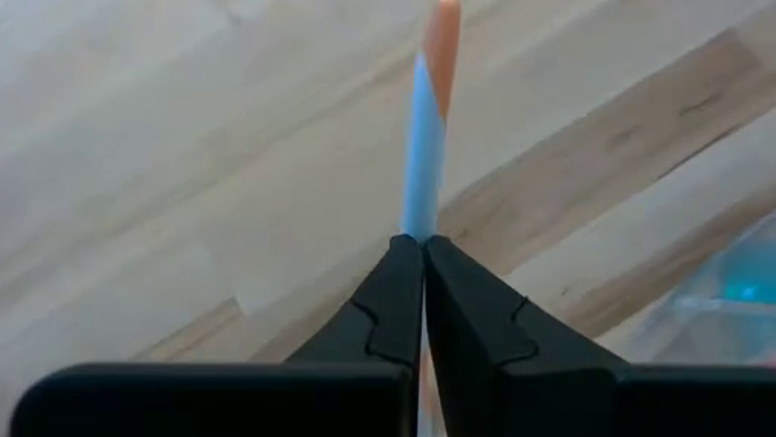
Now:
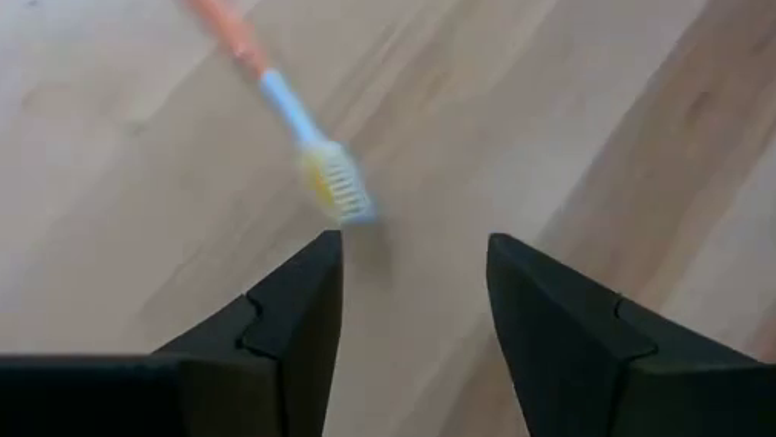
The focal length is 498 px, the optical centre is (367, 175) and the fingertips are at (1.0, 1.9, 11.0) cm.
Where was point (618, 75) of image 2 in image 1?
[577, 96]
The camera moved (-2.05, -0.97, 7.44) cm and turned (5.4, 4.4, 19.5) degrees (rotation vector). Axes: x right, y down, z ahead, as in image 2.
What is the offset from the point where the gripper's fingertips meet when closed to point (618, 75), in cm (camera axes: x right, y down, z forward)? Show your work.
In image 1: (577, 96)
Lens distortion: small
With the camera's turn undone = (577, 96) rotated by (-5.4, -4.4, -19.5) degrees = (502, 88)
Shift in x = 502 − 618 = -116 px
Pixels from centre = 502 − 367 = 135 px
Depth = (focal length × move right − pixels from centre × move ahead) ÷ shift = (498 × (-2.05) − 135 × 7.44) ÷ (-116) = (-1020.9 − 1004.4) ÷ (-116) = -2025.3 ÷ (-116) = 17.5 cm
Right of the camera = (x − centre x) × depth ÷ focal length = (618 − 367) × 17.5 ÷ 498 = 8.8 cm
Down from the camera = (y − centre y) × depth ÷ focal length = (75 − 175) × 17.5 ÷ 498 = -3.5 cm
Offset = (right, down, depth) − fingertips = (8.8, -3.5, 17.5) − (1.0, 1.9, 11.0) = (7.8, -5.4, 6.5) cm
Between the fingers? no
